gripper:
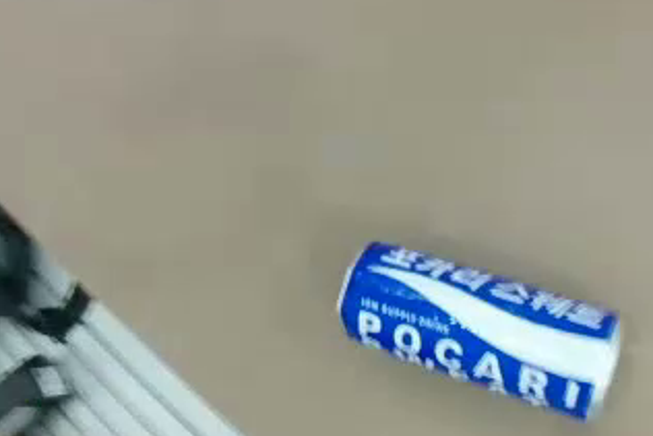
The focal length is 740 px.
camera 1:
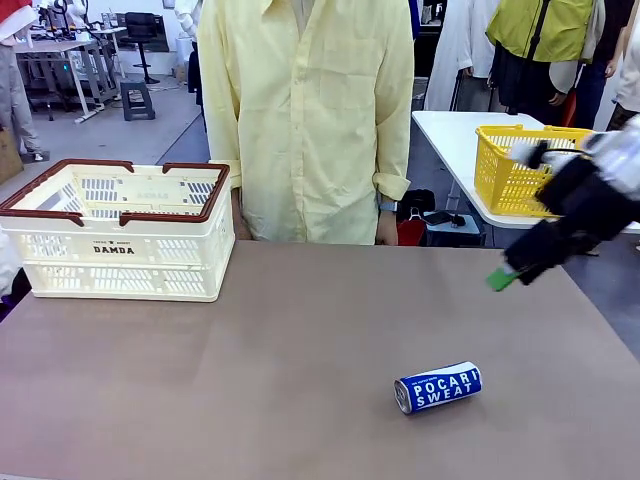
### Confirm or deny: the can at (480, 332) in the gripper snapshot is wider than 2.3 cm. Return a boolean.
True

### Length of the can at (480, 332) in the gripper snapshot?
13.7 cm.

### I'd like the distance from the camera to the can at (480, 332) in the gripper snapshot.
34.1 cm.

